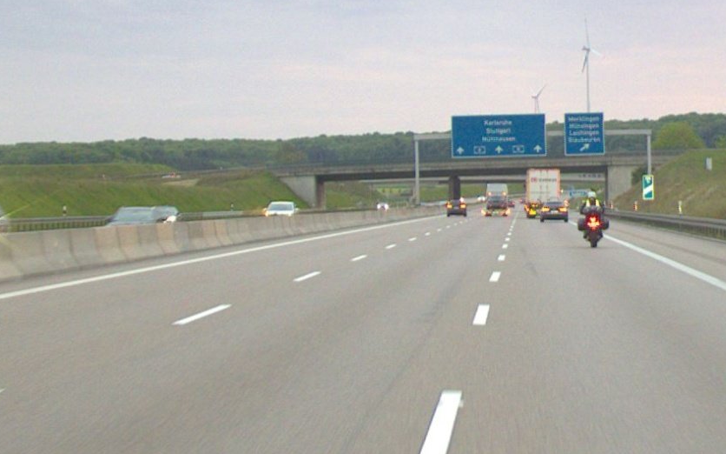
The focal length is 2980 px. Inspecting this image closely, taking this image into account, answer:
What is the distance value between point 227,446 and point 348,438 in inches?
37.9

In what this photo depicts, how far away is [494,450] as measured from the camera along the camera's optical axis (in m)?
16.9

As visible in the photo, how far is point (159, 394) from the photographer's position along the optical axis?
21.5 m

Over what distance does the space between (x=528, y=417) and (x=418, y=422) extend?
87cm

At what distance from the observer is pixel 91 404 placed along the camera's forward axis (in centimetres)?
2053

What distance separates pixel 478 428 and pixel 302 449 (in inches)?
70.4

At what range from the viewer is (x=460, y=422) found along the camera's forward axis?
735 inches

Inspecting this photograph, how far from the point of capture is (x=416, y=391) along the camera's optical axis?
70.8 ft

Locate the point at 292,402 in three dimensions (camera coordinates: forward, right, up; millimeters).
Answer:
(20497, -486, -1197)

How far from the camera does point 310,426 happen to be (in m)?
18.7

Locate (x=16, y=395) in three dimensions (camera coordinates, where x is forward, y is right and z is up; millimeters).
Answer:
(21240, -2451, -1182)

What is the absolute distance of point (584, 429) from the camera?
18.5 m

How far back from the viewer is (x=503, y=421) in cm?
1877

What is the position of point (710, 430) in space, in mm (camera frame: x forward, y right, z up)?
(18340, 2150, -1249)

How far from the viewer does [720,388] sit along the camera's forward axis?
22.1 meters

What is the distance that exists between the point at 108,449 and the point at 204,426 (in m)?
1.74
